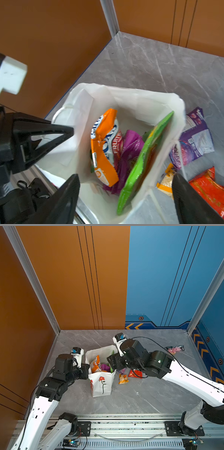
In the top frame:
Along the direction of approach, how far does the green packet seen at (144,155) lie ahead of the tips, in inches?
approximately 3.2 inches

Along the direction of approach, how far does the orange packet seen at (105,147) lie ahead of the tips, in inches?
approximately 4.4 inches

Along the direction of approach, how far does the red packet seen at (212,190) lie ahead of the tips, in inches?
approximately 5.0 inches

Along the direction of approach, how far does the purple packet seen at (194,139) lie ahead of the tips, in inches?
approximately 8.7 inches

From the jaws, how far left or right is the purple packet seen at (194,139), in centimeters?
20.3 centimeters right

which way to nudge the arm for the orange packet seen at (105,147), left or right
left

